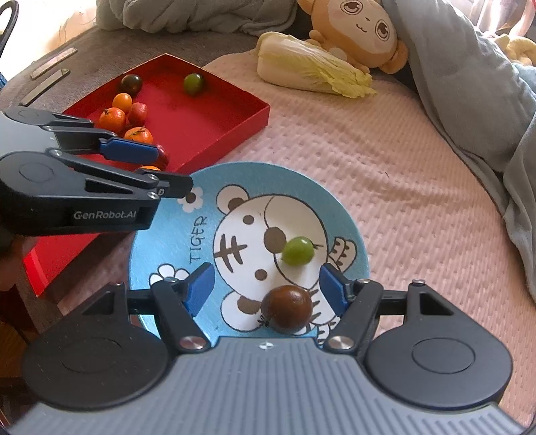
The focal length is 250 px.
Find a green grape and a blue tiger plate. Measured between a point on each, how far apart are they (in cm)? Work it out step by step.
Green grape: pixel (296, 251), depth ~ 21.0 cm
Blue tiger plate: pixel (160, 240), depth ~ 21.2 cm
Difference in the image plane ~ 12.2 cm
Depth difference = 21.2 - 21.0 = 0.2 cm
Total distance = sqrt(difference in the image plane**2 + depth difference**2) = sqrt(12.2**2 + 0.2**2) = 12.2 cm
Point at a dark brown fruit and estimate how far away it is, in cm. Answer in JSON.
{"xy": [287, 309], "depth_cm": 17.5}
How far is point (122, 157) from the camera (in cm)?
17.5
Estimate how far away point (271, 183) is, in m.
0.251
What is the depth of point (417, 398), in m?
0.033
